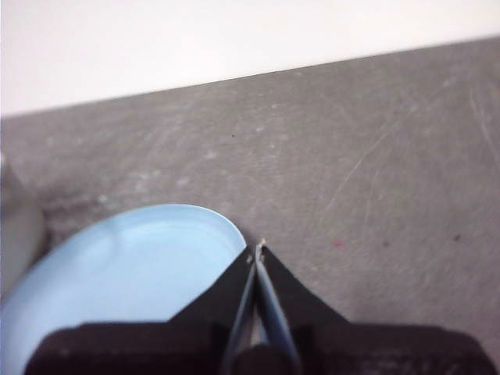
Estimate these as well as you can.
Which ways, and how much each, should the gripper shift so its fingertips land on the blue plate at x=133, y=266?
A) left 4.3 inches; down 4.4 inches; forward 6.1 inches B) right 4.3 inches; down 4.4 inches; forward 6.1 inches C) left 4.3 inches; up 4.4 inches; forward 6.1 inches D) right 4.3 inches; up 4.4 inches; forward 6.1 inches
A)
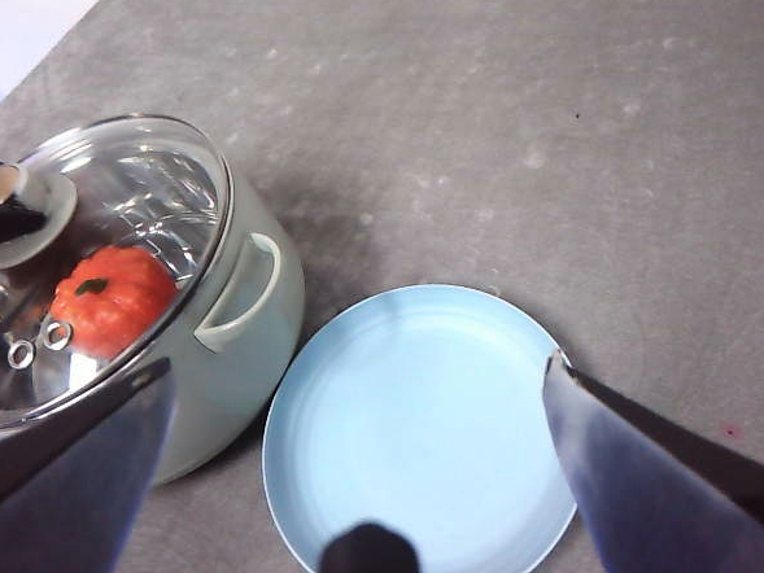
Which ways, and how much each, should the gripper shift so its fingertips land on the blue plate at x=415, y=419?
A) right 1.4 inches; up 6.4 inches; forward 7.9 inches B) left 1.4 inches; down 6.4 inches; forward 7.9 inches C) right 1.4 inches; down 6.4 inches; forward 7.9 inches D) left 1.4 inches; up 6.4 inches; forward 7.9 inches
C)
